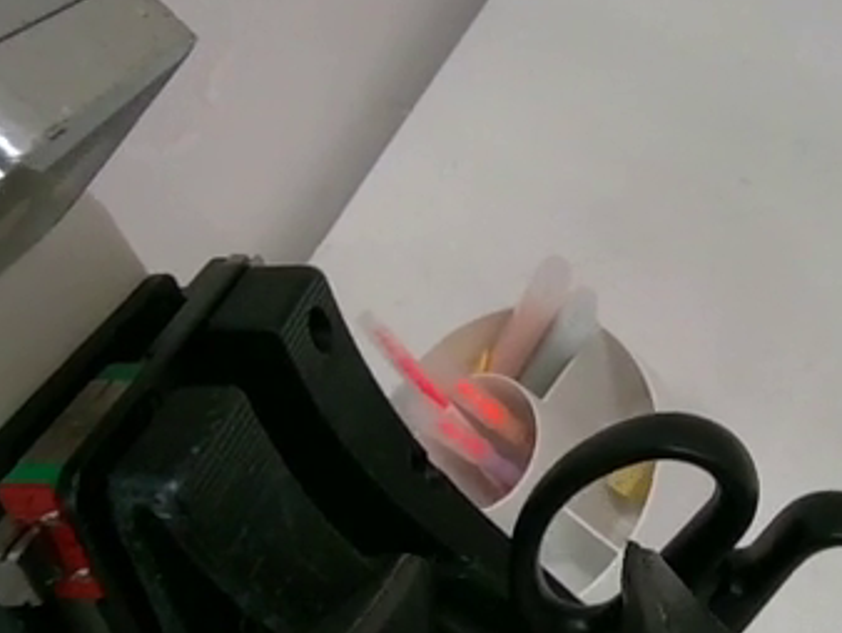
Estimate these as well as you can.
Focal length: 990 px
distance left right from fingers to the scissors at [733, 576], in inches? 1.2 inches to the right.
